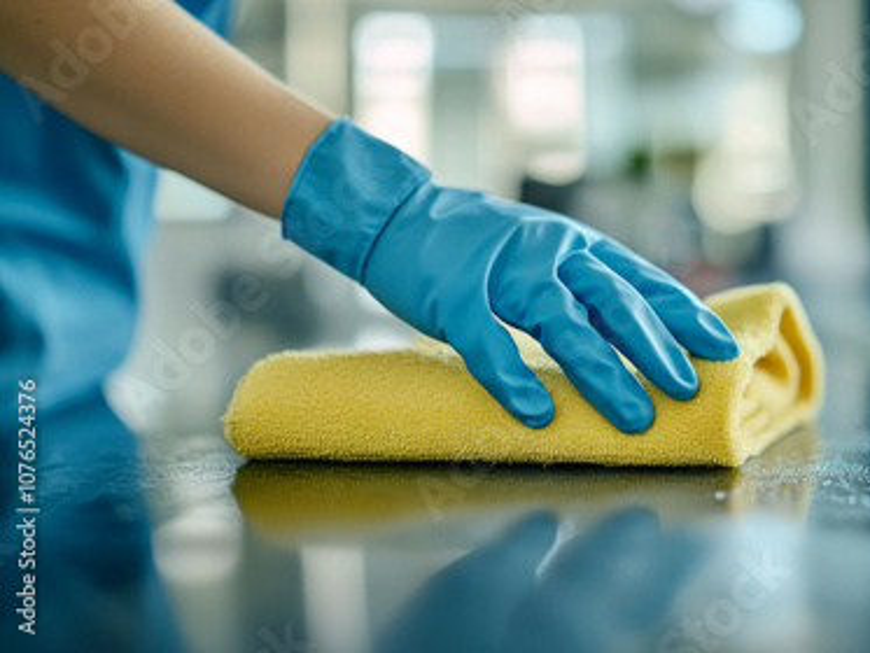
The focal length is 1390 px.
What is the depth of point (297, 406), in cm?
61.2
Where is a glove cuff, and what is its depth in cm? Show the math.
Position in the image: (346, 194)
Edges: (313, 255), (379, 138)
Size in the image = sqrt((379 - 313)**2 + (255 - 138)**2) = 134 px
Physical size ~ 6.4 cm
Depth = focal length * physical size / size in the image = 1390 * 6.4 / 134 = 66.4 cm
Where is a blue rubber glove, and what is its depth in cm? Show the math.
Position in the image: (502, 283)
Edges: (297, 180), (693, 376)
Size in the image = sqrt((693 - 297)**2 + (376 - 180)**2) = 442 px
Physical size ~ 20.4 cm
Depth = focal length * physical size / size in the image = 1390 * 20.4 / 442 = 64.2 cm
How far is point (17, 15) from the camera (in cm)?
67.4
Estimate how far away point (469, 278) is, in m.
0.633
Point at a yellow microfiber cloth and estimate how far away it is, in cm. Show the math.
Position in the image: (483, 430)
Edges: (222, 420), (819, 383)
Size in the image = sqrt((819 - 222)**2 + (420 - 383)**2) = 598 px
Physical size ~ 26.3 cm
Depth = focal length * physical size / size in the image = 1390 * 26.3 / 598 = 61.1 cm
